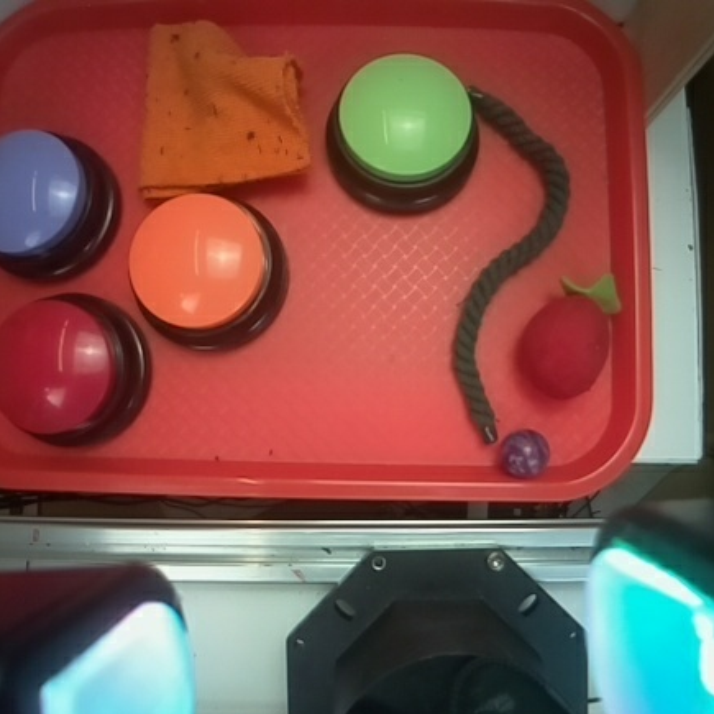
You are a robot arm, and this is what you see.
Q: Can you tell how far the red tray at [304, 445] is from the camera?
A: Close to 29.4cm.
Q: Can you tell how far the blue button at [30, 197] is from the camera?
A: Close to 26.9cm.
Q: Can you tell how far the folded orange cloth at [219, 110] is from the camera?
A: Close to 27.2cm.
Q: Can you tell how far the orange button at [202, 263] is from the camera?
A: Close to 26.8cm.
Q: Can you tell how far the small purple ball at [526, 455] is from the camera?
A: Close to 28.1cm.
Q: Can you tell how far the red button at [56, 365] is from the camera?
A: Close to 26.2cm.
